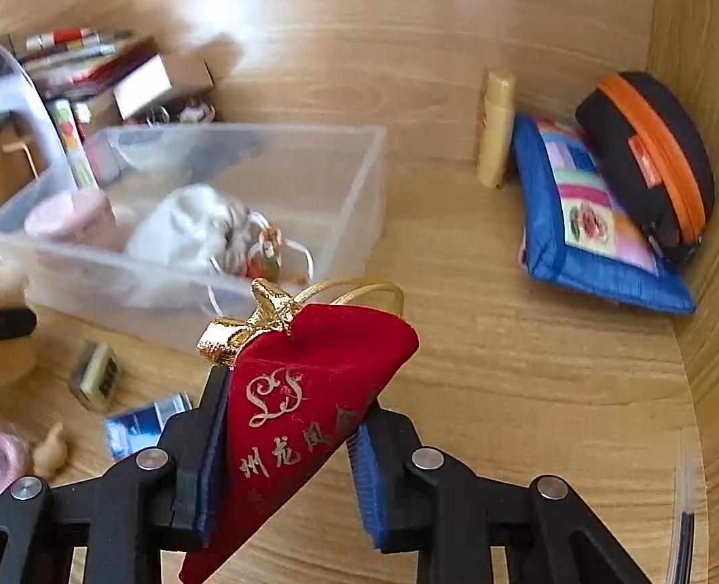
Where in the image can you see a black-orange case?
(650, 151)

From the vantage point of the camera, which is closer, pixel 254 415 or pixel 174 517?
pixel 174 517

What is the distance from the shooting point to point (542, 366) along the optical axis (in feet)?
0.746

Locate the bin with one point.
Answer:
(359, 206)

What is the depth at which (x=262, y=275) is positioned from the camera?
237 mm

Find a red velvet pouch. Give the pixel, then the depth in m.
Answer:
(291, 423), 0.086 m

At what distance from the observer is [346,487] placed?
17.9 centimetres

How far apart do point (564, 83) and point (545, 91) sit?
0.82 inches

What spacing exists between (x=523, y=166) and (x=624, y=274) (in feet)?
0.386

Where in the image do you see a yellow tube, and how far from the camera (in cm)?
(494,130), 31.6 cm

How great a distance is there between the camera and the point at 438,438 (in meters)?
0.197

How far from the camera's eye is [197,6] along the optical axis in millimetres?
319

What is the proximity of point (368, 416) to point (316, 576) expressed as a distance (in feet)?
0.346

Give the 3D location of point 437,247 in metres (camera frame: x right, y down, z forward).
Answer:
(0.057, -0.032, 0.301)

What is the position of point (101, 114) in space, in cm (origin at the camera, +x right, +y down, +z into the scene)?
(-24.3, -17.3, 32.2)

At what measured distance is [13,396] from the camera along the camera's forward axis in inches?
7.63

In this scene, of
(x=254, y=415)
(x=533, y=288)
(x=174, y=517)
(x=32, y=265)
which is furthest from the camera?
(x=533, y=288)

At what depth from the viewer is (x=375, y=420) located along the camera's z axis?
9.5cm

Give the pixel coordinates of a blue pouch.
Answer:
[584, 227]

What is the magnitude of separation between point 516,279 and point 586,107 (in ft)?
0.514

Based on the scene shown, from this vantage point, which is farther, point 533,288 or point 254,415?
point 533,288

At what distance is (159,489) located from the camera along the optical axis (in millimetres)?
65
